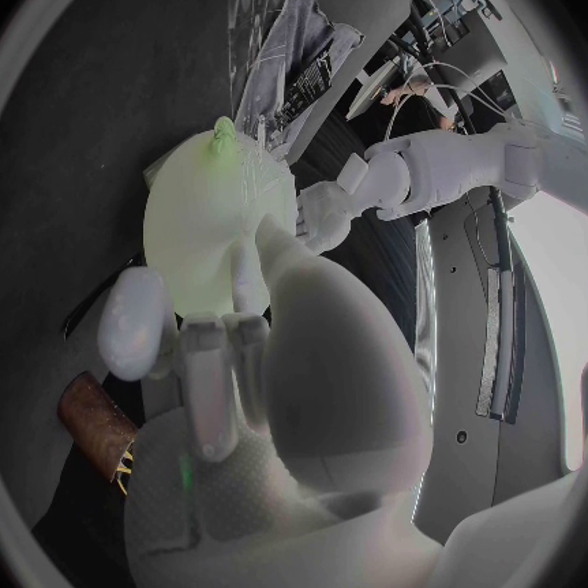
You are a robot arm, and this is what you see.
So how far away from us is point (191, 112) in this picture?
About 119mm.
Range to point (175, 126)?
Close to 114mm.
Can you tell me whether point (427, 287) or point (360, 98) is closer to the camera?
That's point (360, 98).
